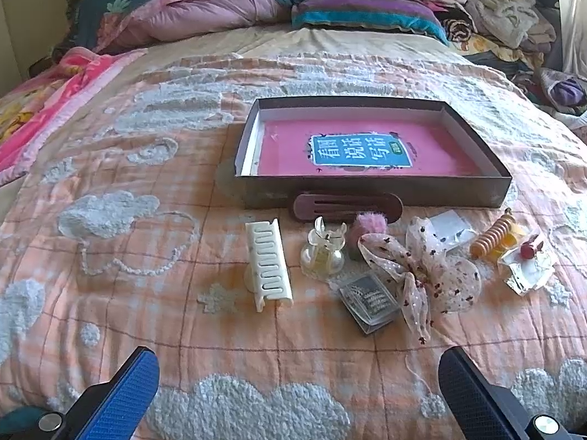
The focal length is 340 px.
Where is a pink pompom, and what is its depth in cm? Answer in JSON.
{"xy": [366, 223], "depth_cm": 29.5}
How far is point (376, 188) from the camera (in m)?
0.32
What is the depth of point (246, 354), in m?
0.25
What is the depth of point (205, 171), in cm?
40.2
